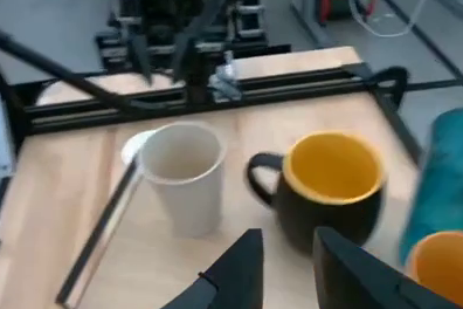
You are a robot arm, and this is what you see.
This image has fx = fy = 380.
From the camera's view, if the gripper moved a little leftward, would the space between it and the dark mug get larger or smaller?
larger
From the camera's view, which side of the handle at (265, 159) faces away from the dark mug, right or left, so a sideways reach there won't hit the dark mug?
left
